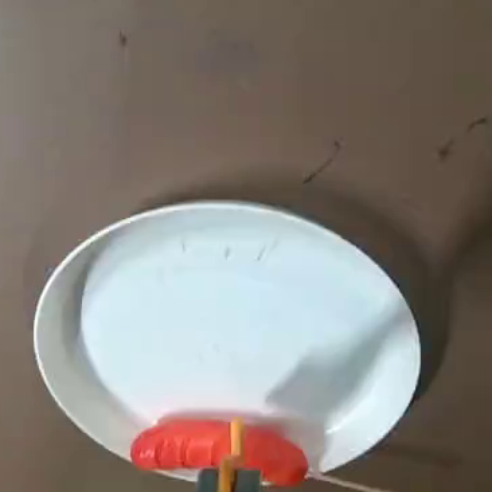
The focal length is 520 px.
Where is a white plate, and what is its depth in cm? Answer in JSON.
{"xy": [198, 305], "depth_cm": 24.4}
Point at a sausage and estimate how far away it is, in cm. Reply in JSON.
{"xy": [171, 444], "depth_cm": 25.4}
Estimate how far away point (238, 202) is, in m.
0.21
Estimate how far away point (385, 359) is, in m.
0.26
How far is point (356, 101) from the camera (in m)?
0.19
